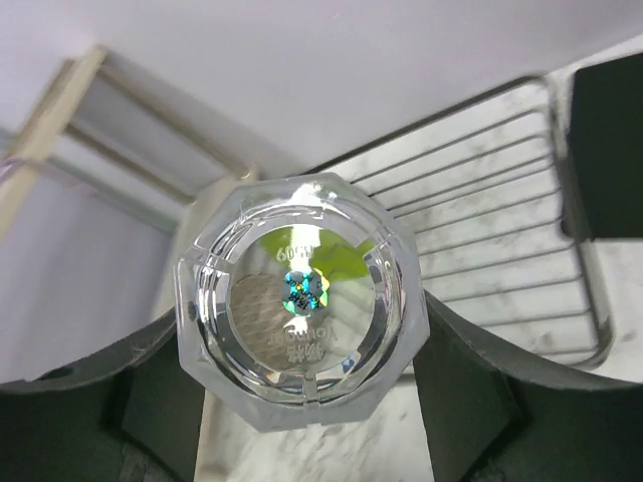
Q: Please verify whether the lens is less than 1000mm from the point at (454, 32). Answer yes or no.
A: Yes.
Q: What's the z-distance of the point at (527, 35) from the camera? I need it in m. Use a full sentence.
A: The point at (527, 35) has a depth from the camera of 0.430m.
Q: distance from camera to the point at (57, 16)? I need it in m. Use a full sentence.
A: From the lens, the point at (57, 16) is about 0.481m away.
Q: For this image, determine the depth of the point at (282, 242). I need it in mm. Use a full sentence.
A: From the lens, the point at (282, 242) is about 102mm away.
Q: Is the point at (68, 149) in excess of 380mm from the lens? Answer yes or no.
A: Yes.
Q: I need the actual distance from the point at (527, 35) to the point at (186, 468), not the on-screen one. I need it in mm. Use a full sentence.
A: The direct distance between the point at (527, 35) and the point at (186, 468) works out to 510mm.
